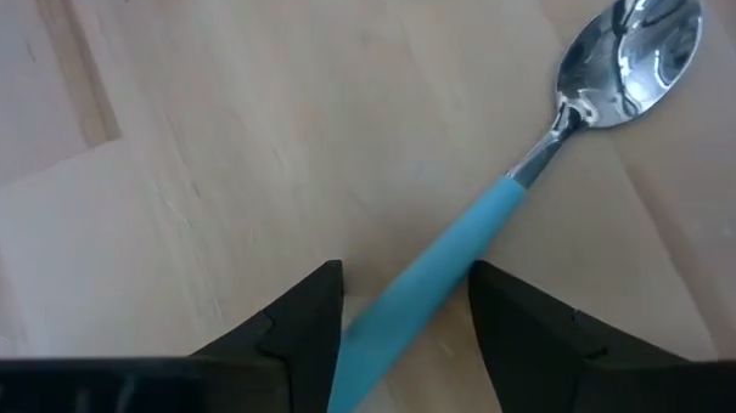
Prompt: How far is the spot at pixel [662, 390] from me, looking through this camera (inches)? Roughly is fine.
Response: 2

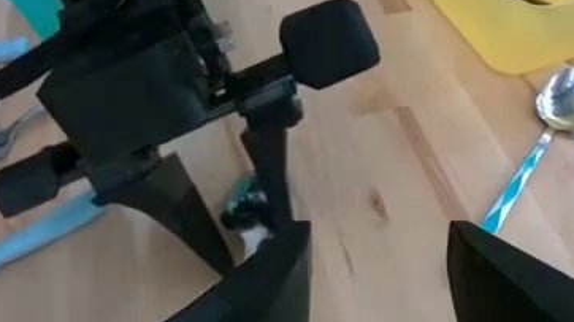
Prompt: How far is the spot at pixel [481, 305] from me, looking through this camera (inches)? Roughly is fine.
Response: 3

